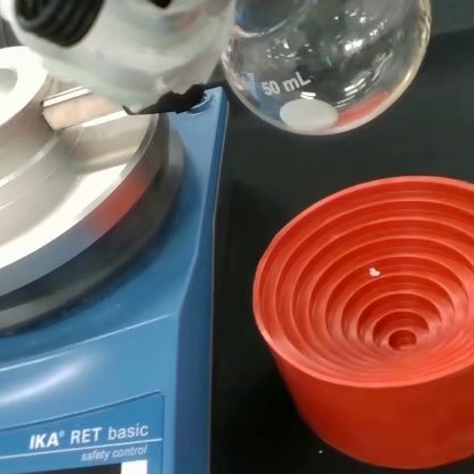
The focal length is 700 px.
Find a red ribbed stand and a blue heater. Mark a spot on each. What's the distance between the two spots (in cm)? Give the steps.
Red ribbed stand: pixel (398, 299), depth ~ 26.9 cm
Blue heater: pixel (27, 359), depth ~ 24.7 cm
Difference across the image ~ 13.8 cm
Depth difference = 26.9 - 24.7 = 2.2 cm
Straight-line distance = sqrt(difference across the image**2 + depth difference**2) = sqrt(13.8**2 + 2.2**2) = 14.0 cm
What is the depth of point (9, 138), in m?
0.251
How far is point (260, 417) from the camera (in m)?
0.271
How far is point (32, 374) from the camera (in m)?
0.243
